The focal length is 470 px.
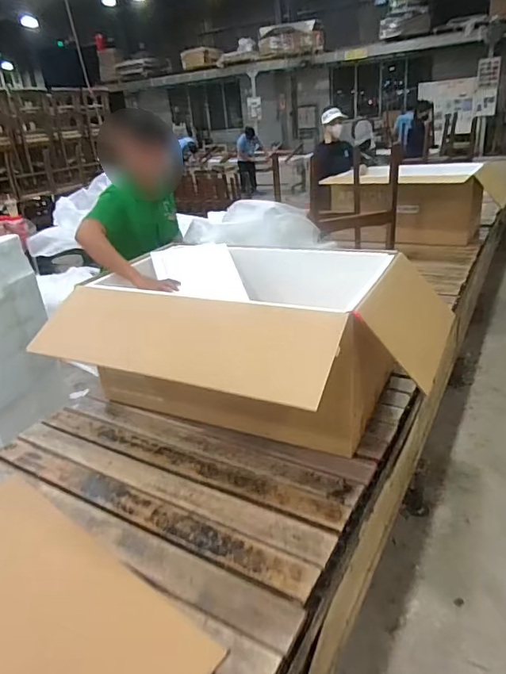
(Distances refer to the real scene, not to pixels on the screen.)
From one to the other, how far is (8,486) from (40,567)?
37.5cm

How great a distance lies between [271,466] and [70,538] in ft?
1.868

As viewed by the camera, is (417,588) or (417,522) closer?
(417,588)

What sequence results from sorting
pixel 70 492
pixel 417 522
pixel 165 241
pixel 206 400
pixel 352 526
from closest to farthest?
pixel 352 526 → pixel 70 492 → pixel 206 400 → pixel 417 522 → pixel 165 241

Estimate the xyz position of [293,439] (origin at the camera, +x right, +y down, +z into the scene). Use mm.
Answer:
(128, 322, 1485)

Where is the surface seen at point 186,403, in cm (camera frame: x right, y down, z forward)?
(-22.6, 22.6, 161.8)

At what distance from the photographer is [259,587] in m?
1.056

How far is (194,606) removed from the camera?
103.5cm

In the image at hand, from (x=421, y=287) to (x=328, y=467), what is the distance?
0.632m

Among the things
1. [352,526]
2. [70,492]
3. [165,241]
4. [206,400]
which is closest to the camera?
[352,526]

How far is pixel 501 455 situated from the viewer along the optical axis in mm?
2255

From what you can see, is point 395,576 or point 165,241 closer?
point 395,576

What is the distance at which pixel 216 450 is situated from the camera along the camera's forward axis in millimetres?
1510

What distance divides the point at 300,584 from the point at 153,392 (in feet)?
2.627

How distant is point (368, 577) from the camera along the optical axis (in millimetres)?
1413

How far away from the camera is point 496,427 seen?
7.944 ft

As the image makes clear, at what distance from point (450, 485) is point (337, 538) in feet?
3.773

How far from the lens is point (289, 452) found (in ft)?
4.813

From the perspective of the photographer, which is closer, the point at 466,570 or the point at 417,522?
the point at 466,570

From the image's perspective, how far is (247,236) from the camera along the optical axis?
210.1cm

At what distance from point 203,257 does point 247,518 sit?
41.77 inches

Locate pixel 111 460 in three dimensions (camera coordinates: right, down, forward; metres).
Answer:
(-0.451, 0.393, 1.511)

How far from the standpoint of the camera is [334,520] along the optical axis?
1.208 metres
